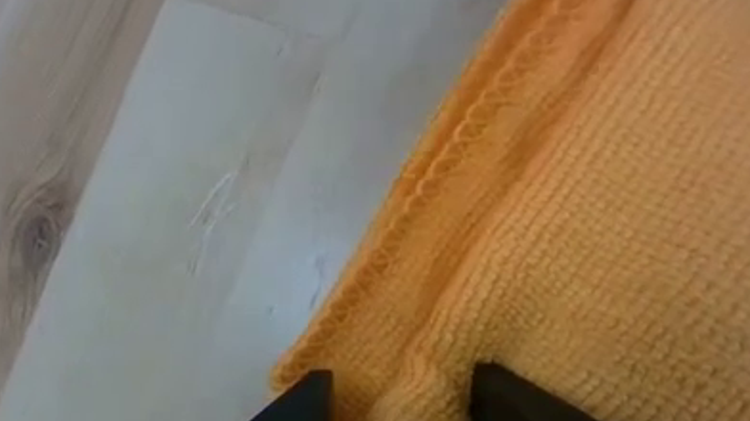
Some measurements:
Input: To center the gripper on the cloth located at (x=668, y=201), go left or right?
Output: right
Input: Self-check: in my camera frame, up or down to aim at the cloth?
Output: up
